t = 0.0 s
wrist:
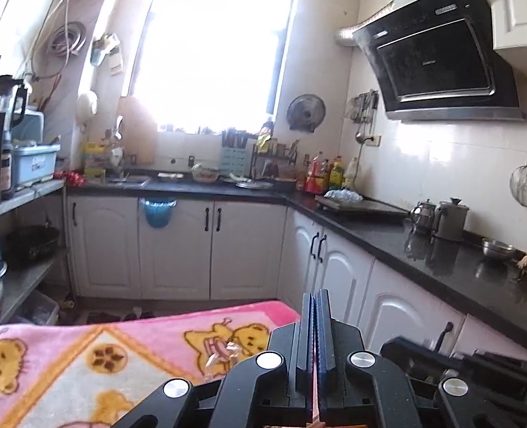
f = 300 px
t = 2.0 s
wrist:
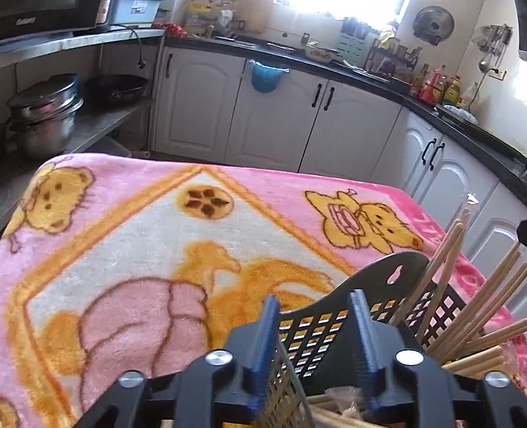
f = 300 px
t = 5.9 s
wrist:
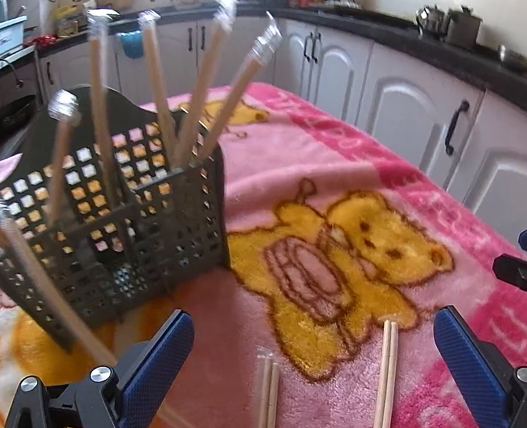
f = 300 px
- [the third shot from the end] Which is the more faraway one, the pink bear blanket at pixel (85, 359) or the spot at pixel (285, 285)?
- the spot at pixel (285, 285)
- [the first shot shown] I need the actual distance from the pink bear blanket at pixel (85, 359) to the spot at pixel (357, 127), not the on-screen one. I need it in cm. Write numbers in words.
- two hundred five centimetres
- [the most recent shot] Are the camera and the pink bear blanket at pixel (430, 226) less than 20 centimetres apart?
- no
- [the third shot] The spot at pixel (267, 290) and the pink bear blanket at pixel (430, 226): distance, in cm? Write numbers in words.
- twenty centimetres
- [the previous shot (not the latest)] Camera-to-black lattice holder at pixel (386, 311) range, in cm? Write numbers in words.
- twenty centimetres
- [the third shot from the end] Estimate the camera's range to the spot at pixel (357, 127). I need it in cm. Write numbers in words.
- one hundred ninety-eight centimetres
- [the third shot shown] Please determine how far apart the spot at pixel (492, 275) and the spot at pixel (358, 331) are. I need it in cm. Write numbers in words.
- seventeen centimetres
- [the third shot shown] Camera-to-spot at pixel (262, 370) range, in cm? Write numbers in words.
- eighteen centimetres
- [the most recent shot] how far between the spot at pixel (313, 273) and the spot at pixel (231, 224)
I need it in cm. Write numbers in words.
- ten centimetres
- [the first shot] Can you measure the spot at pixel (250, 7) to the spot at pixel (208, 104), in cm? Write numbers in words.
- ninety centimetres
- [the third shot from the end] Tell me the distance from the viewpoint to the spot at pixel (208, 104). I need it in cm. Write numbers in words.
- two hundred three centimetres
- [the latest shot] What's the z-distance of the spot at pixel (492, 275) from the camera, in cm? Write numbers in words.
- twenty-four centimetres
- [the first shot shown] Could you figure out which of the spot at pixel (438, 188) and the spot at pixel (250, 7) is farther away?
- the spot at pixel (250, 7)
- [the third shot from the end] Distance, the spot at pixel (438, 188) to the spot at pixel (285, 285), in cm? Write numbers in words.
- ninety-nine centimetres
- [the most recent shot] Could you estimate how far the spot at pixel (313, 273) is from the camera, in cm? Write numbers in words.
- twenty-five centimetres
